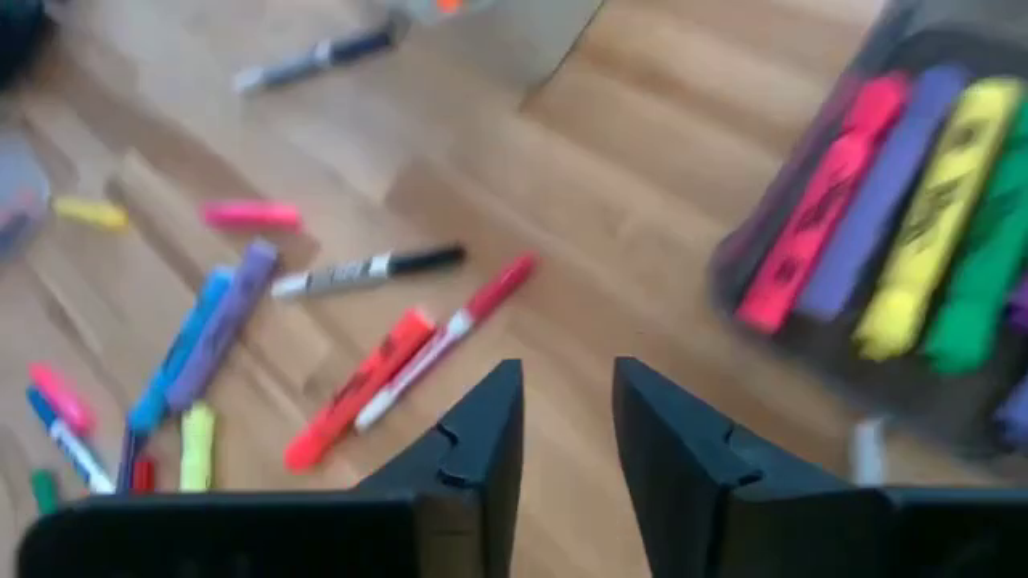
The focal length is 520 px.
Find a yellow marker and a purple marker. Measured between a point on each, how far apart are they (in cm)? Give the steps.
Yellow marker: at (951, 187), depth ≈ 20.7 cm
Purple marker: at (254, 270), depth ≈ 33.5 cm
Gap across the image ≈ 34.8 cm
Depth gap = 33.5 - 20.7 = 12.8 cm
Straight-line distance = sqrt(gap across the image^2 + depth gap^2) = sqrt(34.8^2 + 12.8^2) = 37.1 cm
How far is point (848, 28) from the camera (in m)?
0.255
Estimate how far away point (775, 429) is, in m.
0.231
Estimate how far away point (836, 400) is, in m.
0.226
